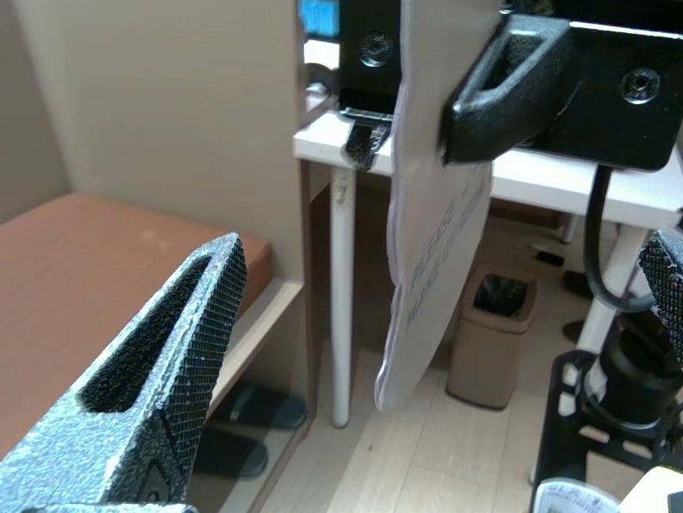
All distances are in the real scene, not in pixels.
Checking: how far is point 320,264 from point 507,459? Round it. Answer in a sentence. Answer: Between point 320,264 and point 507,459, the distance is 62 centimeters.
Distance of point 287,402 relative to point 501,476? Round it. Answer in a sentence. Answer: Taking depth into account, point 501,476 and point 287,402 are 50 centimeters apart.
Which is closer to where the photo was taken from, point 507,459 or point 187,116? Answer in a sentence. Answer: Measured from the camera, the closer of point 507,459 and point 187,116 is point 187,116.
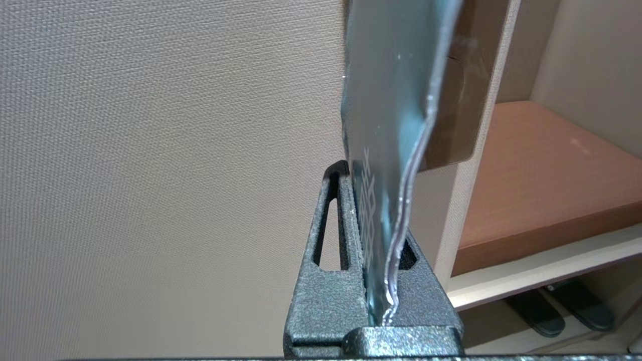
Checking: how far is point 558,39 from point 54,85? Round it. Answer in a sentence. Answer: Between point 558,39 and point 54,85, the distance is 106 centimeters.
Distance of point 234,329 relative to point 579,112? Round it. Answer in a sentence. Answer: Taking depth into account, point 579,112 and point 234,329 are 97 centimeters apart.
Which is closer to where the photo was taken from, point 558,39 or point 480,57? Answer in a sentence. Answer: Measured from the camera, the closer of point 558,39 and point 480,57 is point 480,57.
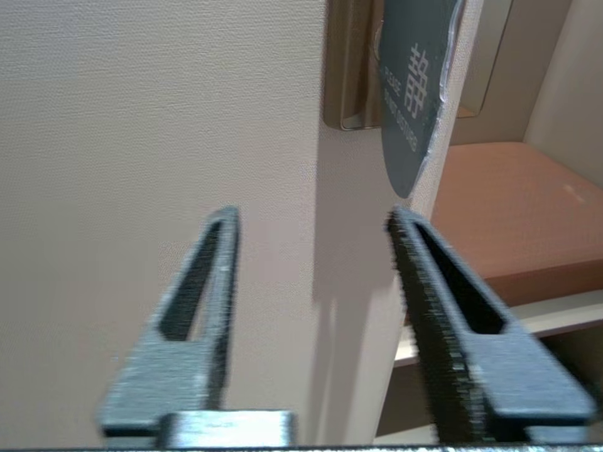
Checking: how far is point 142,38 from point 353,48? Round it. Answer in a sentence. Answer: Between point 142,38 and point 353,48, the distance is 11 centimeters.
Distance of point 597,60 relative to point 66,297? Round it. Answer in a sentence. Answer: Taking depth into account, point 66,297 and point 597,60 are 105 centimeters apart.
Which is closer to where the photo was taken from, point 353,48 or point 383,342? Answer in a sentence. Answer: Measured from the camera, the closer of point 353,48 and point 383,342 is point 353,48.
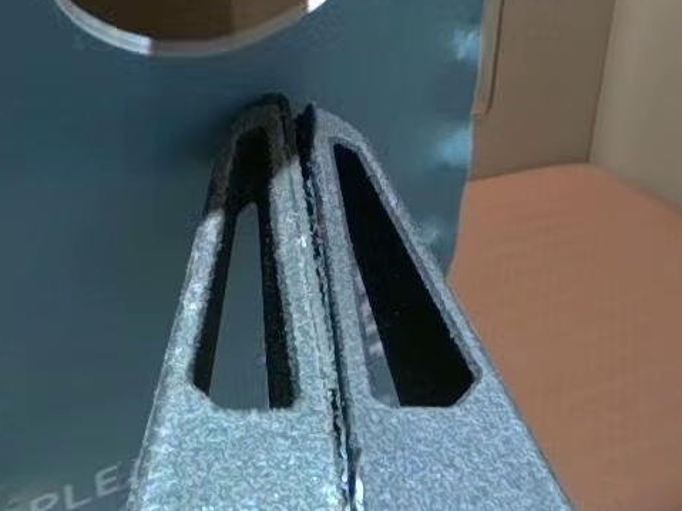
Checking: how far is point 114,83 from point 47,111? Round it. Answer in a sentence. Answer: Between point 114,83 and point 47,111, the distance is 1 centimeter.
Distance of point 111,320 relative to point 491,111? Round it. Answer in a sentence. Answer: Taking depth into account, point 491,111 and point 111,320 are 92 centimeters apart.
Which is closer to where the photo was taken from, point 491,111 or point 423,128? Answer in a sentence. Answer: Measured from the camera, the closer of point 491,111 and point 423,128 is point 423,128.
